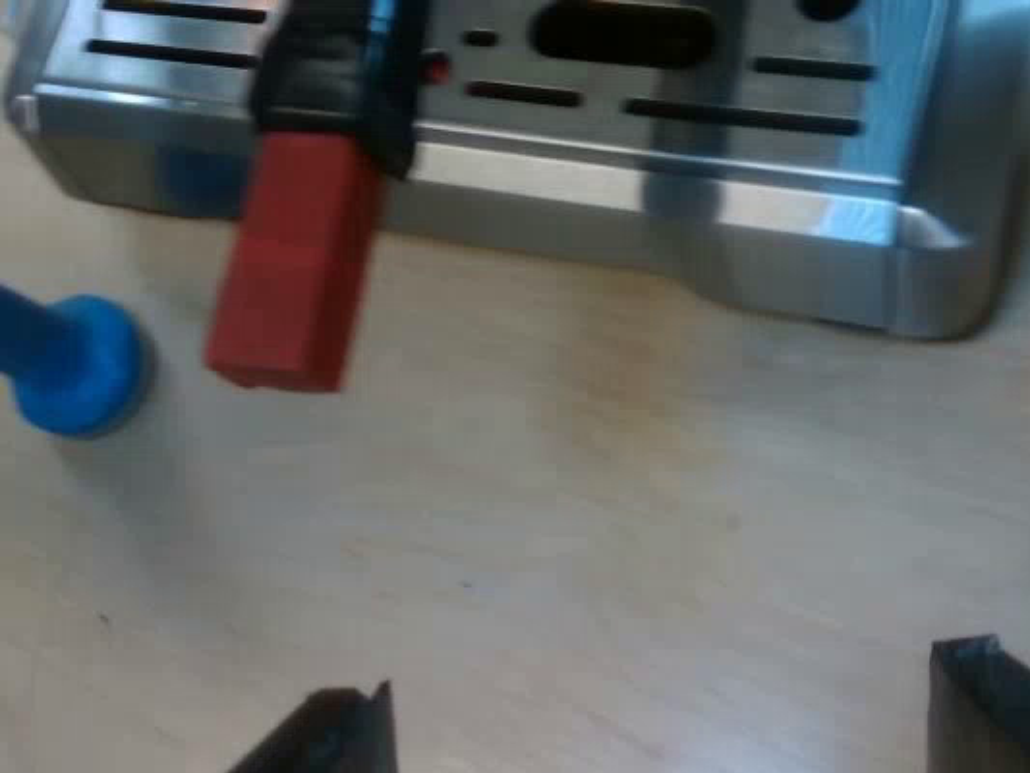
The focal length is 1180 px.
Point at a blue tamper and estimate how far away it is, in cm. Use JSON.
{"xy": [68, 362], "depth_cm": 39.6}
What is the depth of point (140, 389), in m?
0.41
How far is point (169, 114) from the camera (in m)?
0.37
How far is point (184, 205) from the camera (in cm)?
40.4
